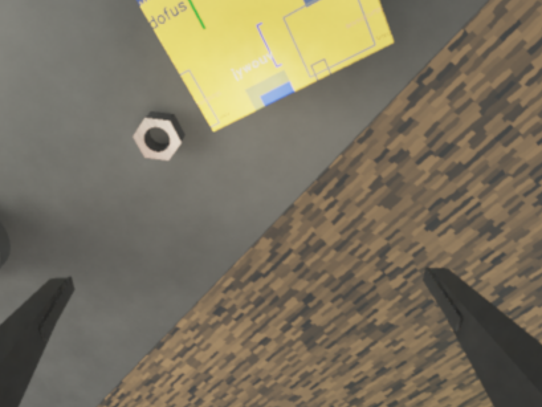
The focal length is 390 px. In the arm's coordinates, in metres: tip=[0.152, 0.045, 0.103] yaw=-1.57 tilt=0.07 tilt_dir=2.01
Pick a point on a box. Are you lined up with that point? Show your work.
Box: pixel (268, 1)
Going straight down, the gripper lands at: (258, 102)
Gap right in the image ≈ 0.008 m
Gap up in the image ≈ 0.072 m
Image right, in the arm's axes = (cos(yaw), sin(yaw)) = (cos(-1.57), sin(-1.57)) = (0.001, -1.000)
Image up, in the arm's axes = (-sin(yaw), cos(yaw)) = (1.000, 0.001)
Move = gap right · image right + gap up · image up = 0.008 · (0.001, -1.000) + 0.072 · (1.000, 0.001) = (0.072, -0.008) m
New position = tip + move = (0.152, 0.045) + (0.072, -0.008) = (0.224, 0.037) m
Length of the move = √(0.072² + (-0.008)²) = 0.072 m
Lined up (within 0.02 m)? 0.072 ≥ 0.02, so no
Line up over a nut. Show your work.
Nut: pixel (154, 146)
Going straight down, the gripper lands at: (258, 102)
Gap right in the image ≈ -0.082 m
Gap up in the image ≈ -0.031 m
Image right, in the arm's axes = (cos(yaw), sin(yaw)) = (cos(-1.57), sin(-1.57)) = (0.001, -1.000)
Image up, in the arm's axes = (-sin(yaw), cos(yaw)) = (1.000, 0.001)
Move = gap right · image right + gap up · image up = -0.082 · (0.001, -1.000) + (-0.031) · (1.000, 0.001) = (-0.031, 0.082) m
New position = tip + move = (0.152, 0.045) + (-0.031, 0.082) = (0.121, 0.127) m
Length of the move = √((-0.031)² + 0.082²) = 0.088 m
Already lined up (within 0.02 m)? 0.088 ≥ 0.02, so no
